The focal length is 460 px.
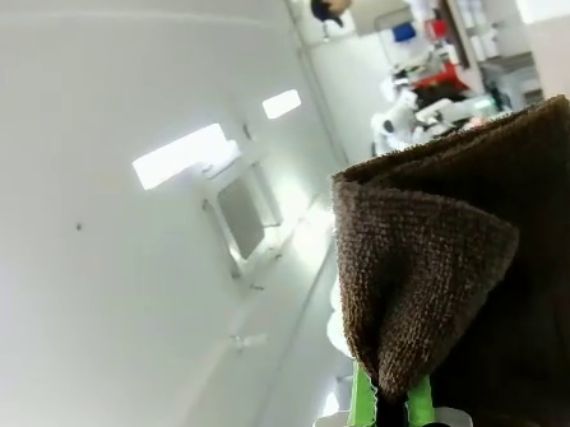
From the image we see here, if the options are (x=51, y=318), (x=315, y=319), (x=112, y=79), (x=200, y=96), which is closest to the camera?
(x=51, y=318)

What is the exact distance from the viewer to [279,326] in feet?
10.210

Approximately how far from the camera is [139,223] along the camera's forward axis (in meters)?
2.173

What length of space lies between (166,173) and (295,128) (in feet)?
7.392

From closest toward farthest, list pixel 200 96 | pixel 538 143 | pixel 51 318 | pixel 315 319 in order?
pixel 538 143, pixel 51 318, pixel 200 96, pixel 315 319

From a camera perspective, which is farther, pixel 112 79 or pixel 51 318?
pixel 112 79

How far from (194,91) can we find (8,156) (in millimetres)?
1623

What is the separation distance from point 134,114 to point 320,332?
2262 millimetres

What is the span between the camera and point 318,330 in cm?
360.8

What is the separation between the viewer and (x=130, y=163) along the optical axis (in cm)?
223.4

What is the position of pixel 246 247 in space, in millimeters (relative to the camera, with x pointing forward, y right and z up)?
(3030, -251, -223)

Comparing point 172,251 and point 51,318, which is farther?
point 172,251

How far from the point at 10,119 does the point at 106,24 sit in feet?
3.172

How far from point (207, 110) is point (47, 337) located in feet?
6.456

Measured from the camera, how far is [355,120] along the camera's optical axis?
559.9cm

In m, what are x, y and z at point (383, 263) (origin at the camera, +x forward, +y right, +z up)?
(0.112, 0.024, -0.012)

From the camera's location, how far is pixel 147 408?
1.828 meters

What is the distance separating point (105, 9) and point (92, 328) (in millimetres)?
1722

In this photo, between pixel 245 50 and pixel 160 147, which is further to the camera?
pixel 245 50

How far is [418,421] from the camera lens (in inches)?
3.96

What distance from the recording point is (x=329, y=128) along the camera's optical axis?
18.543 ft

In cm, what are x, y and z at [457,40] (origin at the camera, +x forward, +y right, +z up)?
(197.6, 79.3, 82.2)

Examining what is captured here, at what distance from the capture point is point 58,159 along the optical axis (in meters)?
1.797
